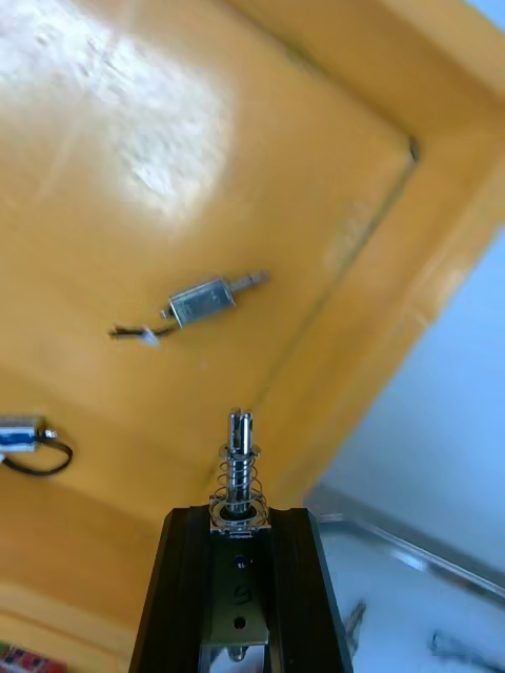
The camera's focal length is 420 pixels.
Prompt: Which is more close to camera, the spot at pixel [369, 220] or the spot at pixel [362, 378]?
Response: The spot at pixel [362, 378].

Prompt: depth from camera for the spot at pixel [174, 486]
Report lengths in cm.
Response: 25.3 cm.

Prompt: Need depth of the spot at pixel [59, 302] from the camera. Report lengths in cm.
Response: 21.8 cm.

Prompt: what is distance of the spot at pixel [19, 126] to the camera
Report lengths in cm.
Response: 19.5 cm.

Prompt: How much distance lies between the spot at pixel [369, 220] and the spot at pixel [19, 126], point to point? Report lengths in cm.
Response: 17.9 cm.

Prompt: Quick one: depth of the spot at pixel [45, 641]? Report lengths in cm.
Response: 19.7 cm.

